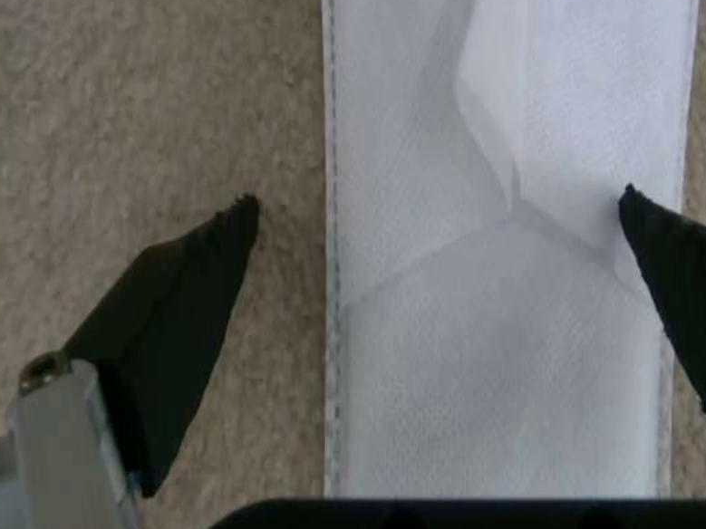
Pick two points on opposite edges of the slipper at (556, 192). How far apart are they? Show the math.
Physical span ≈ 10.4 cm
Edges: (327, 192), (681, 192)
Span in pixels = 681 - 327 = 354 px
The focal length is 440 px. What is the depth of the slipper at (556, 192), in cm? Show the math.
Depth = focal length × physical span / span in pixels = 440 × 10.4 / 354 = 12.9 cm
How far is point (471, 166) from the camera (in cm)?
12.3
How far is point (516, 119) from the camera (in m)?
0.124
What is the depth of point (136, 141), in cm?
12.3
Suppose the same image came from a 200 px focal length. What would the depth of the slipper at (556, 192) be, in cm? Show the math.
Depth = focal length × physical span / span in pixels = 200 × 10.4 / 354 = 5.9 cm
